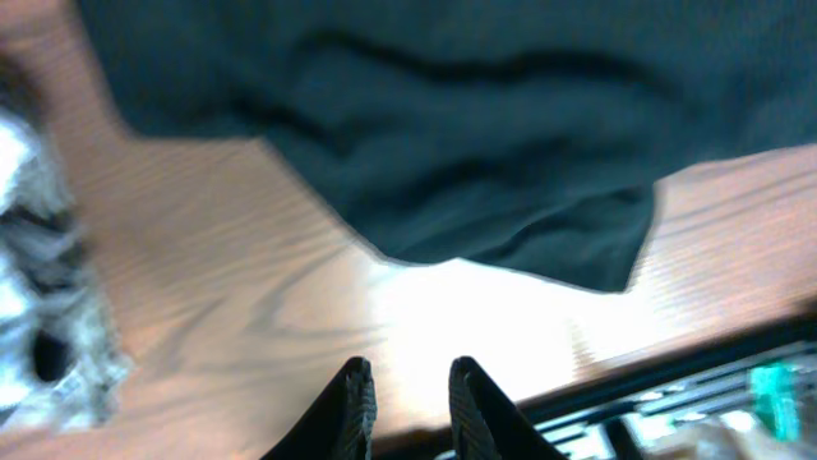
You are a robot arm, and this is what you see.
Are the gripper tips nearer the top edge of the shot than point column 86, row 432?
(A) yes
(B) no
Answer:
(A) yes
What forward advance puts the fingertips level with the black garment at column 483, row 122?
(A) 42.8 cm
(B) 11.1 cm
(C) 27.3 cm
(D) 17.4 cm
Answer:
(D) 17.4 cm
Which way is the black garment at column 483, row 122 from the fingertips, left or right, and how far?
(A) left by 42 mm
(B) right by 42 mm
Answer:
(B) right by 42 mm
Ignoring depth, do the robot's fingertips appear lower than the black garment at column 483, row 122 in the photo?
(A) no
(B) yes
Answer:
(B) yes
